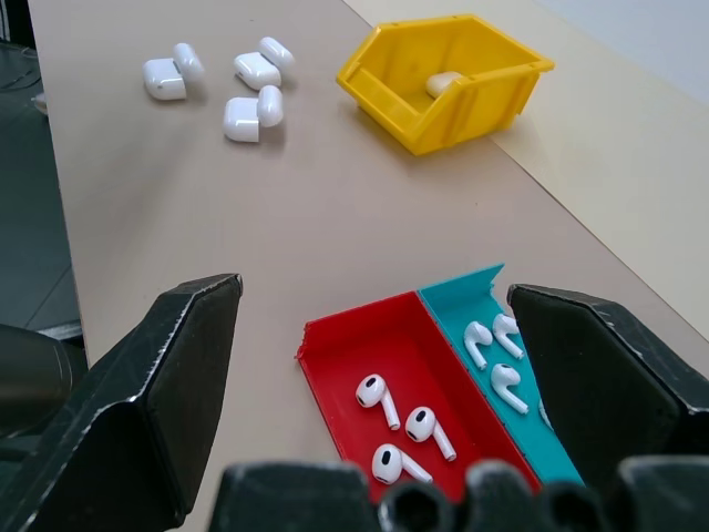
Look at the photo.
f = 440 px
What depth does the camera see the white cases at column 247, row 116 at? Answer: About 0.372 m
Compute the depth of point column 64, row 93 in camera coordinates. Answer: About 0.391 m
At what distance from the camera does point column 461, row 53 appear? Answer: About 0.472 m
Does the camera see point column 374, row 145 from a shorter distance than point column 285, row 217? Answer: No
